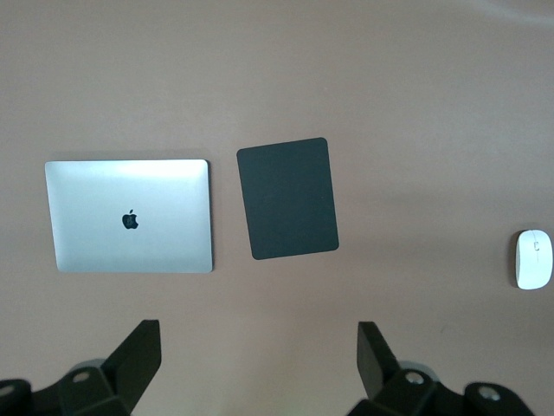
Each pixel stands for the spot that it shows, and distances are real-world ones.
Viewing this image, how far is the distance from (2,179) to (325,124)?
0.612 metres

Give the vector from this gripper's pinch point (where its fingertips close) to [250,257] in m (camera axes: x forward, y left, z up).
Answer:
(0.471, 0.045, -0.025)

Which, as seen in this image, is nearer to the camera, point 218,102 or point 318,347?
point 218,102

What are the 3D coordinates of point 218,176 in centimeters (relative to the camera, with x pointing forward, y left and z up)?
(61.4, 11.2, 6.5)

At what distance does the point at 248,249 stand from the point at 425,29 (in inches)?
19.53

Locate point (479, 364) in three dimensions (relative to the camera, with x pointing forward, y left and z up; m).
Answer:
(0.658, -0.395, -0.302)

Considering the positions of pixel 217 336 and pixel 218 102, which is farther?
pixel 217 336

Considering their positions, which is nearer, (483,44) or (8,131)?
(483,44)

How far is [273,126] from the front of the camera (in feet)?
1.964

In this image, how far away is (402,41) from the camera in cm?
57.3

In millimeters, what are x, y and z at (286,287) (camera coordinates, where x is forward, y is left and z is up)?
(643, -14, -144)

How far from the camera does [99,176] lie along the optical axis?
0.613 meters

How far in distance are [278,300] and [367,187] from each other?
0.891 feet

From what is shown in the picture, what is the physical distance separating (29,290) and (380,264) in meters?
0.688

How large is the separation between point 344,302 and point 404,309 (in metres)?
0.118

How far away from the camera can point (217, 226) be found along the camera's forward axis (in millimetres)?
628

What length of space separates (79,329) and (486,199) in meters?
0.825

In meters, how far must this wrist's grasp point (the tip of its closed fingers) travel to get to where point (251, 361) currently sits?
0.560

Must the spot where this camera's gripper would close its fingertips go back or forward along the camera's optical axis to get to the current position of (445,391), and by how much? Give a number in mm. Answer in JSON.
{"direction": "back", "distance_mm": 58}

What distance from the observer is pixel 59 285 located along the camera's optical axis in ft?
2.149

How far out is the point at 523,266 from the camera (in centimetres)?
60.1

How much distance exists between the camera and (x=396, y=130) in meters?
0.595

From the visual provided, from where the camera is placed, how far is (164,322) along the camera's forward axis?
0.661m

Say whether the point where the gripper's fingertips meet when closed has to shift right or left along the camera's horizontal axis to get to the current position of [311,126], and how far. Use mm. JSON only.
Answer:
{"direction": "right", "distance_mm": 66}

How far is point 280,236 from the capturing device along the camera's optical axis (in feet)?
2.054
